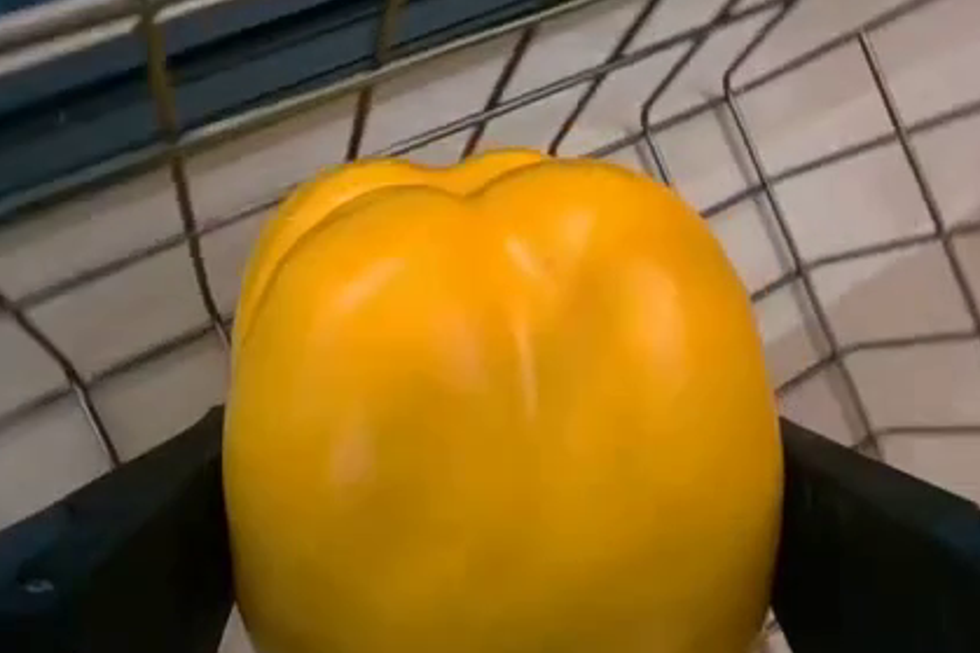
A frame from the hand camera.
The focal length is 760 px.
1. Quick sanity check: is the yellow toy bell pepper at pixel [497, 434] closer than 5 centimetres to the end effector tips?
yes
